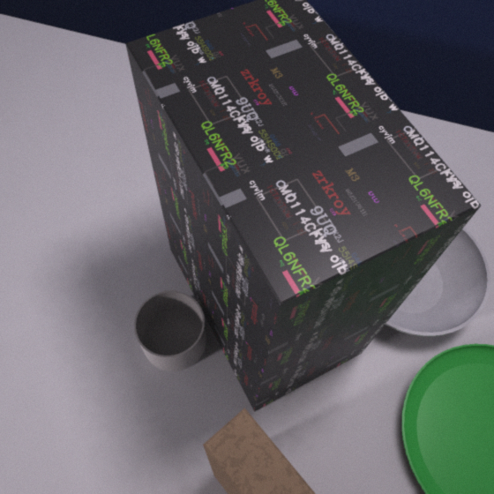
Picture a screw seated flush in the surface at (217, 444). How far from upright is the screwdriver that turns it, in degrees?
0 deg
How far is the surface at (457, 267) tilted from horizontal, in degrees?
38 deg
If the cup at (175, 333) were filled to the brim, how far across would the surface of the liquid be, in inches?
1.8 in
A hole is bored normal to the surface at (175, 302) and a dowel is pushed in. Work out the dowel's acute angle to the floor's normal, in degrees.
90 deg
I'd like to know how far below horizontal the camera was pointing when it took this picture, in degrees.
62 deg
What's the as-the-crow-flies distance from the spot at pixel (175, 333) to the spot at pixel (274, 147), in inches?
8.5 in
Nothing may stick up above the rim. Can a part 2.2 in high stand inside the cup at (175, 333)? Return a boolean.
False
